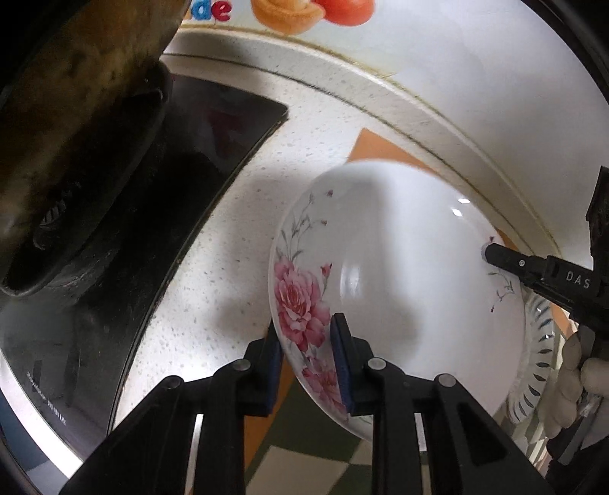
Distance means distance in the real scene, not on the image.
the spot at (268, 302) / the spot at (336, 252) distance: 6 centimetres
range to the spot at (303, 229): 13 centimetres
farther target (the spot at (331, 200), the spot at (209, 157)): The spot at (209, 157)
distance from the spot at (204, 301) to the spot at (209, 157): 12 centimetres
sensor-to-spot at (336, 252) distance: 15 centimetres
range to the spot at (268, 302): 16 centimetres
